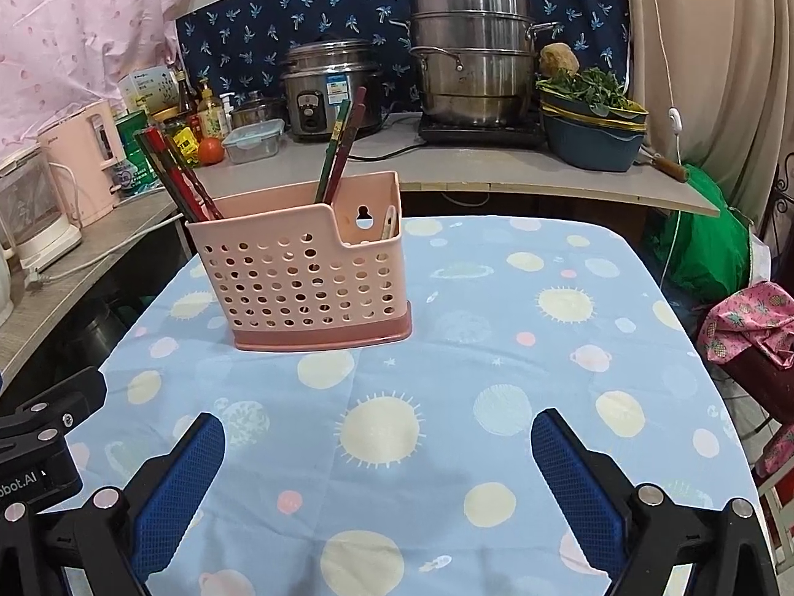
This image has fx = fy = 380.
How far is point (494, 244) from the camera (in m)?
0.485
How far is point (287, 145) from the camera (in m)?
0.915
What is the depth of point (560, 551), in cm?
18.7
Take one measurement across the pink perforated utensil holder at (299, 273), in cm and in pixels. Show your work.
Physical size ≈ 16.0 cm
Edge pixels: (290, 185), (309, 350)
Apparent size = √((309 - 290)² + (350 - 185)²) = 166 px
